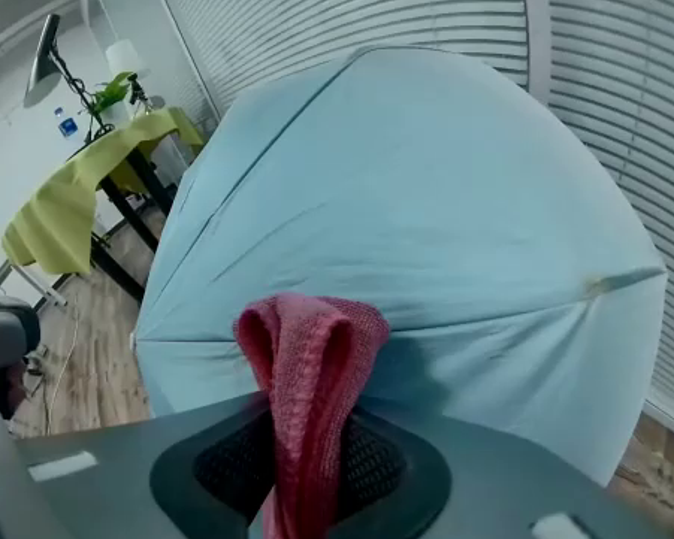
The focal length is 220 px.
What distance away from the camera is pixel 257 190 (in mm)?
166

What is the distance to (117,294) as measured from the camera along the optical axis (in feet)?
3.863

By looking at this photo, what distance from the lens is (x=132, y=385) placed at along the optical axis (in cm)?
69.2

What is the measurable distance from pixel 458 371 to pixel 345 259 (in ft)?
0.256

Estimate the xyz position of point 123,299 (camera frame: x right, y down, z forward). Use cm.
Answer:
(-143.5, 20.4, 112.6)

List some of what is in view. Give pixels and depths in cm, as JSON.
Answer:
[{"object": "cloth", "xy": [308, 382], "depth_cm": 6.8}, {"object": "umbrella", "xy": [425, 218], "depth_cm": 11.3}]

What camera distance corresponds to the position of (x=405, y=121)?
13.1cm

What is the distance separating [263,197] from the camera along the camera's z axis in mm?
161

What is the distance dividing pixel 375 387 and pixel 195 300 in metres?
0.156

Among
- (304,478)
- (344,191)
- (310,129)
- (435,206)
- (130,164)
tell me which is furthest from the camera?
(130,164)

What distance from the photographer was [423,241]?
0.362 ft

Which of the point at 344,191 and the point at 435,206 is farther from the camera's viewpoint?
the point at 344,191

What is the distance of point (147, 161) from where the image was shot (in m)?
0.785

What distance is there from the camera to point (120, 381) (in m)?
0.709

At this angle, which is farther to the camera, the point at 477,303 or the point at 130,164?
the point at 130,164

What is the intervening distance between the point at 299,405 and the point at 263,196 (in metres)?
0.145

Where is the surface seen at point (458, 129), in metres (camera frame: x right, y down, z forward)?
(0.076, -0.085, 0.120)

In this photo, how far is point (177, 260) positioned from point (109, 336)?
143.2 cm
